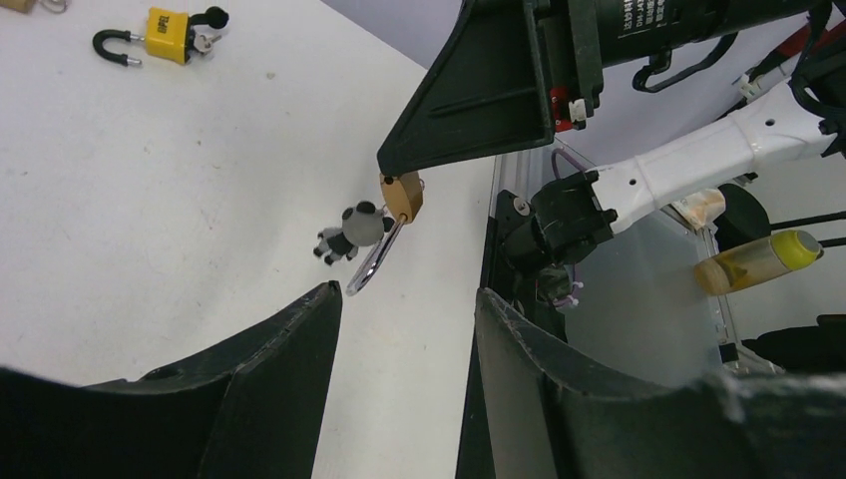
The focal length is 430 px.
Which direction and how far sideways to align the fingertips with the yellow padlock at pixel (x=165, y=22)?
25.2 cm left, approximately.

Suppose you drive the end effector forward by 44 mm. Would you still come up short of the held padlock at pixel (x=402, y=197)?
yes

